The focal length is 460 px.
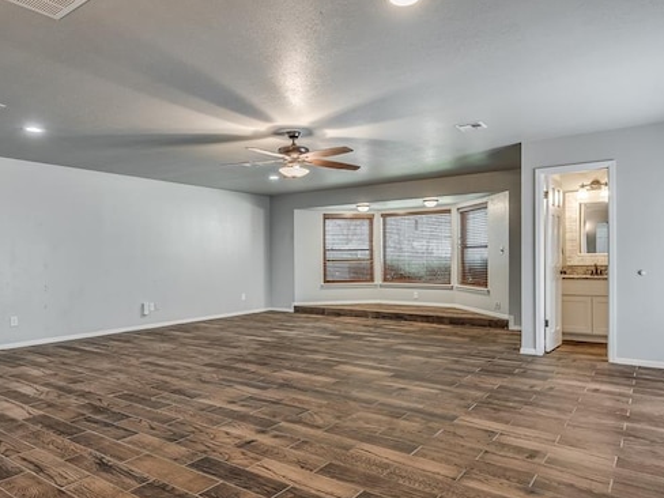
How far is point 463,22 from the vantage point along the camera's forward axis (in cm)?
270

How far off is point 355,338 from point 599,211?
3953 mm

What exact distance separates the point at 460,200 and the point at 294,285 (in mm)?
3847

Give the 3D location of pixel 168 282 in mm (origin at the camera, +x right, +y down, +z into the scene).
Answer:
(-2863, 596, 8299)

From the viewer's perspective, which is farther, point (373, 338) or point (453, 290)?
point (453, 290)

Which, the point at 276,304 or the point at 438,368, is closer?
the point at 438,368

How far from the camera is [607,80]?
3.54 metres

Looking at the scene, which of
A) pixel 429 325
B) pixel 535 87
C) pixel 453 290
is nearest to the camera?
pixel 535 87

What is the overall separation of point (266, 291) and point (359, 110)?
6.55 meters

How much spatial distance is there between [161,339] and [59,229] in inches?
84.2

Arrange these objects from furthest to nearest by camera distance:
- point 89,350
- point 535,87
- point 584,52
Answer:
point 89,350
point 535,87
point 584,52

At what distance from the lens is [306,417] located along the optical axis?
3360 mm

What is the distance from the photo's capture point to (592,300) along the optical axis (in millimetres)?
5966

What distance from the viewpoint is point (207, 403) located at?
376 centimetres

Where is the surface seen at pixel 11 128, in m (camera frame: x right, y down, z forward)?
(-3.27, -1.22, 5.00)

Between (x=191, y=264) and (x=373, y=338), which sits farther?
(x=191, y=264)

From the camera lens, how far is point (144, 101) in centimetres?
413

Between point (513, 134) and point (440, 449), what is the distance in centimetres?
368

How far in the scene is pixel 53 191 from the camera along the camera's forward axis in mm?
6857

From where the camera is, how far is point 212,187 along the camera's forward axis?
895 centimetres

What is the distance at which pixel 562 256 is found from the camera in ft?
21.8

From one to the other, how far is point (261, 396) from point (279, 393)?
0.51 feet

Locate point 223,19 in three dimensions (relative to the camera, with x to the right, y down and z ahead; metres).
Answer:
(-0.61, -1.30, 2.74)
